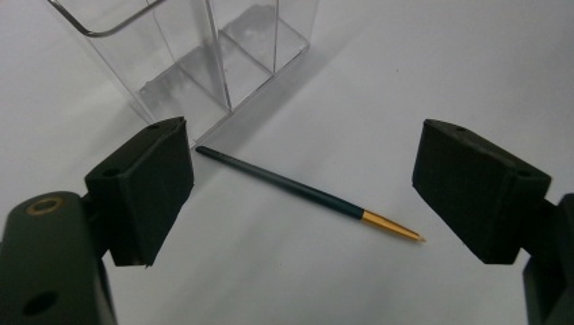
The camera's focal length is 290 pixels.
depth at the thin brush at column 307, row 194 - 178 millimeters
camera-to-surface at column 175, row 279 distance - 160 millimeters
the surface at column 274, row 257/the surface at column 95, row 77 closer to camera - the surface at column 274, row 257
the surface at column 42, row 67 depth (from camera) - 201 millimeters
the surface at column 138, row 157 depth (from camera) - 74 millimeters
